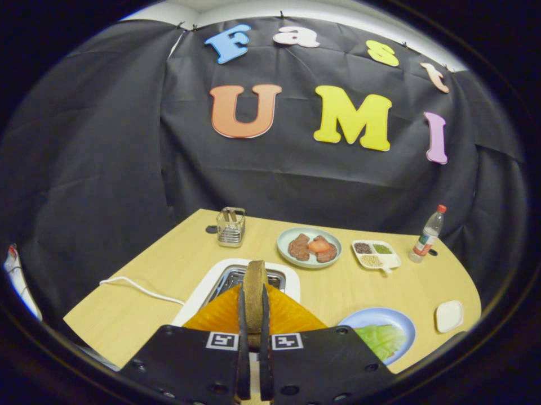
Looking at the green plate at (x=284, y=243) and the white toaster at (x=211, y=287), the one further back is the green plate.
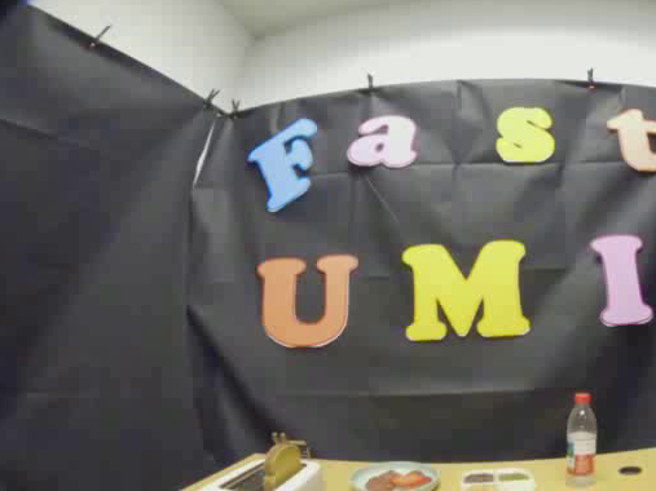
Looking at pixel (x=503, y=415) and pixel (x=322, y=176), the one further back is pixel (x=322, y=176).
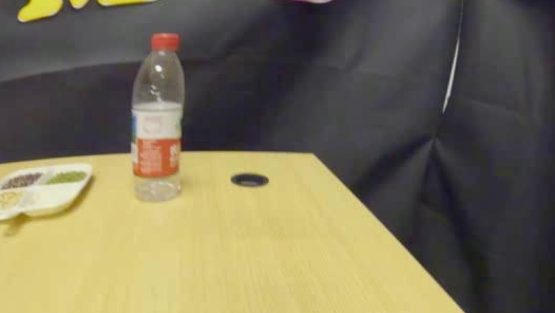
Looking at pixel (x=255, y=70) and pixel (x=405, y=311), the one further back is pixel (x=255, y=70).
